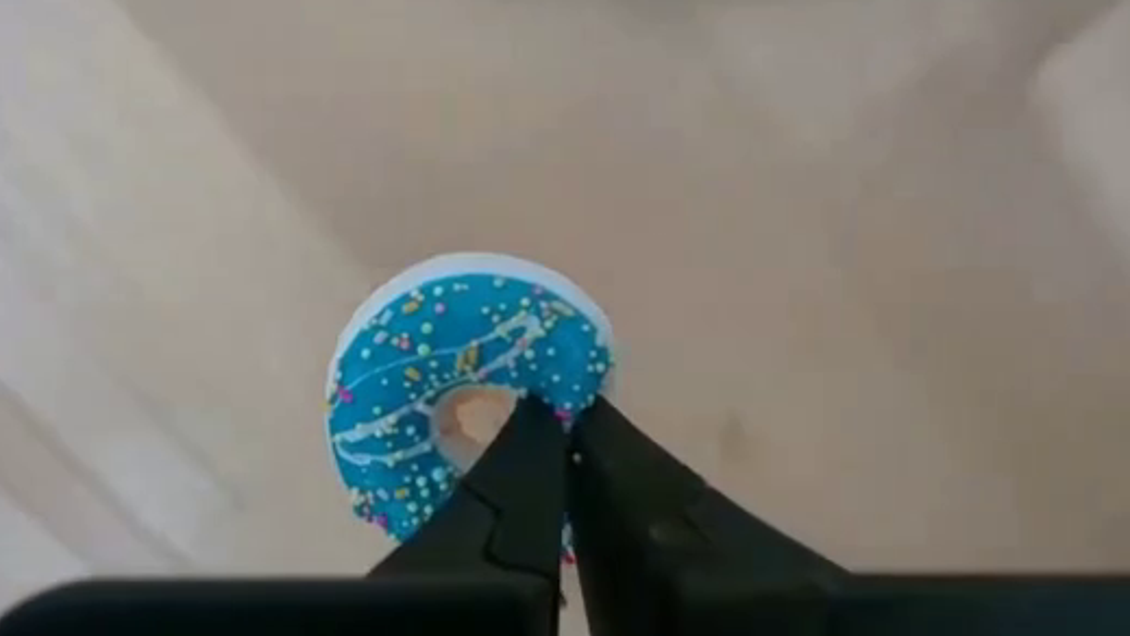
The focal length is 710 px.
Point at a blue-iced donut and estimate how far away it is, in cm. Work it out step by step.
Position in the image: (477, 321)
Endpoints: (334, 455), (574, 285)
Size in pixels = sqrt((574 - 334)^2 + (455 - 285)^2) = 294 px
True size ≈ 4.3 cm
Distance = focal length * true size / size in pixels = 710 * 4.3 / 294 = 10.4 cm
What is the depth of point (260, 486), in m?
0.181
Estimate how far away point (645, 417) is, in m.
0.169
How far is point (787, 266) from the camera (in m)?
0.156
